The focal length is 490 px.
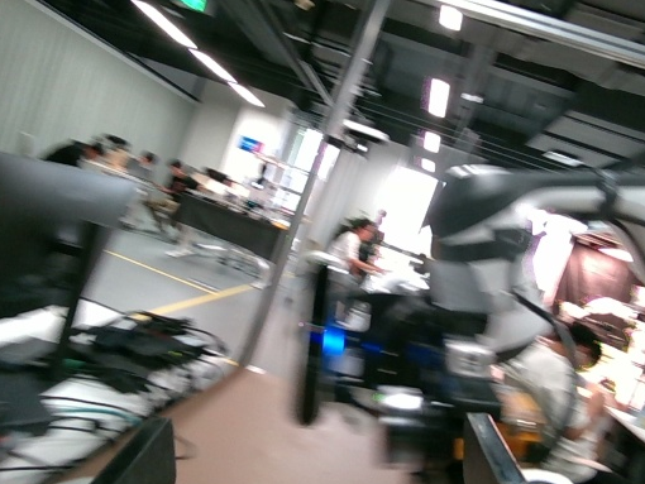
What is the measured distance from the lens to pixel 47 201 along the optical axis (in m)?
0.906

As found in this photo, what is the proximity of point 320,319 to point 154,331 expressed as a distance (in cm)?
111.0

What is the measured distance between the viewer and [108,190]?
1108 mm

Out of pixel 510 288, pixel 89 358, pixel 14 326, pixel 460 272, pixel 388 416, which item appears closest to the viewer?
pixel 388 416

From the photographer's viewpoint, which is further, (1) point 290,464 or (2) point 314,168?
(2) point 314,168

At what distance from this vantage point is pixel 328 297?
33.0 centimetres

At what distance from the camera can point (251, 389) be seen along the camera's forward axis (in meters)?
1.319

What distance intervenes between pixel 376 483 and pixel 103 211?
840 millimetres

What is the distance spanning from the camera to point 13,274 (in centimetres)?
86.7

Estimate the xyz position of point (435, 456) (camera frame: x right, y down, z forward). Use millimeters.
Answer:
(62, 118, 266)

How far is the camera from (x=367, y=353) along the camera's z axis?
32.3 centimetres

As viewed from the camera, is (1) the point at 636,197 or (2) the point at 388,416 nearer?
(2) the point at 388,416

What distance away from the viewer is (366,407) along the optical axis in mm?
314

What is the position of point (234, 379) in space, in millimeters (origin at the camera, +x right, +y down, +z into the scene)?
(-236, 372, 1340)

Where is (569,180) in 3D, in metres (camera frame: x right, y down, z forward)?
(0.223, -0.056, 0.426)

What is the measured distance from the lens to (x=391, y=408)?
27.6 cm

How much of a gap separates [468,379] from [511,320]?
12.3 cm

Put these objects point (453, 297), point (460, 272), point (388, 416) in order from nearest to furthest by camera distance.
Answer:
1. point (388, 416)
2. point (453, 297)
3. point (460, 272)

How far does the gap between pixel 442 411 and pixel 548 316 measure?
16.9cm

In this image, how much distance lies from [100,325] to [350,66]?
36.32 inches

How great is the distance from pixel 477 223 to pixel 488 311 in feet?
0.318

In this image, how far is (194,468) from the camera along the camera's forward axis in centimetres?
88.5

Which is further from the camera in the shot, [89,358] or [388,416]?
[89,358]
